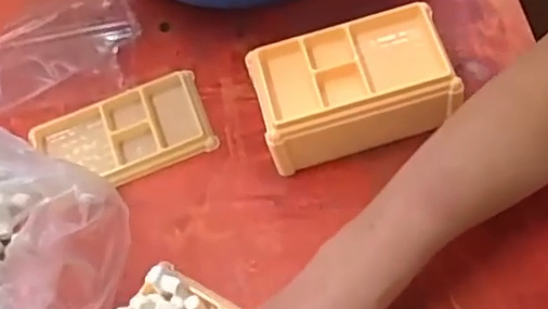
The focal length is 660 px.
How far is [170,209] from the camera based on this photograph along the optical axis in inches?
19.72

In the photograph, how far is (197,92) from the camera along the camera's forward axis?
1.808ft

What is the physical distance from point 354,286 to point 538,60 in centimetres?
17.0

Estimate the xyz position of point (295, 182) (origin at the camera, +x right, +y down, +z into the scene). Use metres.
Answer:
(0.017, 0.021, 0.493)

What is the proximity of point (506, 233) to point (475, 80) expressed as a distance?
0.131 metres

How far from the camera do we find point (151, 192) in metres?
0.511

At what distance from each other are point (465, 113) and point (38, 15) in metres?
0.413

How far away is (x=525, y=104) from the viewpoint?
37.3 cm

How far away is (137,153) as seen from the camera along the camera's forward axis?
545 millimetres

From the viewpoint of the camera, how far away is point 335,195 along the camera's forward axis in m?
0.484

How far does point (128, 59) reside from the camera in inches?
22.58

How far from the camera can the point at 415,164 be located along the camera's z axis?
1.318 ft

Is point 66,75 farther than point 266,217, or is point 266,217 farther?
point 66,75

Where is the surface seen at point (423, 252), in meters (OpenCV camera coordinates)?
(0.088, 0.057, 0.375)

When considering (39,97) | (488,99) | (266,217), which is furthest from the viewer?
(39,97)

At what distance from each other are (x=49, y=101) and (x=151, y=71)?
90 millimetres

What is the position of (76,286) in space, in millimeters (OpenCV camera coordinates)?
(-133, 91, 461)

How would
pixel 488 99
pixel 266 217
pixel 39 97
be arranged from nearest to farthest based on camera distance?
1. pixel 488 99
2. pixel 266 217
3. pixel 39 97

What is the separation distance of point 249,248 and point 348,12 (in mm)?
224

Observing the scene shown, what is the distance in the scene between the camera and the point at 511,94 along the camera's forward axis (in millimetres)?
377

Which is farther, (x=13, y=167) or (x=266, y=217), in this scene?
(x=266, y=217)

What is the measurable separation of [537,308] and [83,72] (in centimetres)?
41.2

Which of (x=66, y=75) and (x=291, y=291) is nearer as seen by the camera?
(x=291, y=291)
